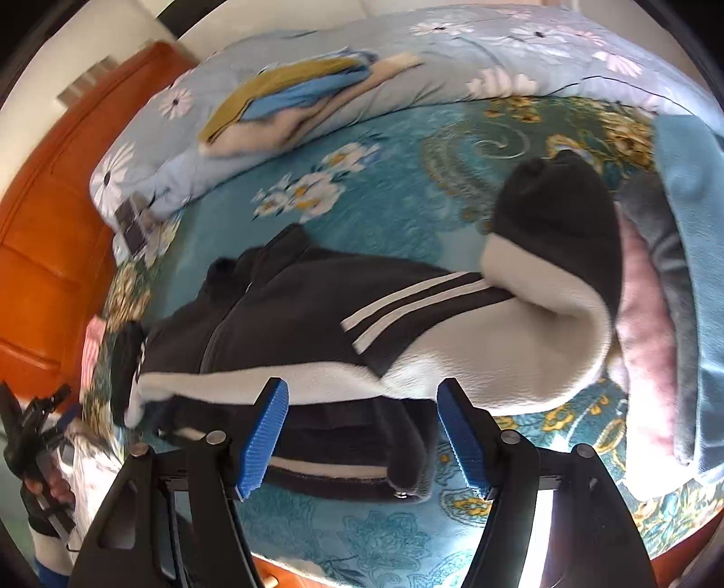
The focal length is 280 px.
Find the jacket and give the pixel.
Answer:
[290,308]

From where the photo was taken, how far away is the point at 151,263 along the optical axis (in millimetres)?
518

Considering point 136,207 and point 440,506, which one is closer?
point 440,506

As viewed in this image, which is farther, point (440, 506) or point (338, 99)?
point (338, 99)

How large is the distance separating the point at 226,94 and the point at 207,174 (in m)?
0.443

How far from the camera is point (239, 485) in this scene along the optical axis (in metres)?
0.057

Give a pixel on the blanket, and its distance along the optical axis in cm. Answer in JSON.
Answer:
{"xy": [398, 190], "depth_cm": 30.2}

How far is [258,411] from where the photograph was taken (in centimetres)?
8.4

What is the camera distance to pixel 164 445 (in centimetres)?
29.3

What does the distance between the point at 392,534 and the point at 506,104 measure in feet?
1.786

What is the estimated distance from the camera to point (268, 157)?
0.436 meters

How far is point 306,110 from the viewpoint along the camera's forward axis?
14.11 inches

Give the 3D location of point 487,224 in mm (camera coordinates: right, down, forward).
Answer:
(122, -82, 244)

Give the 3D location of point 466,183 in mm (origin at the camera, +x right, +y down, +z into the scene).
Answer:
(115, -138, 271)

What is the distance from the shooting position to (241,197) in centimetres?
43.9

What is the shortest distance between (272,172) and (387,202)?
0.258 meters

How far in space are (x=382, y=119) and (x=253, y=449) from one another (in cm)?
46.1

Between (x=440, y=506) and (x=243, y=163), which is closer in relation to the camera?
(x=440, y=506)

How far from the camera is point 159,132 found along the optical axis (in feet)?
1.721
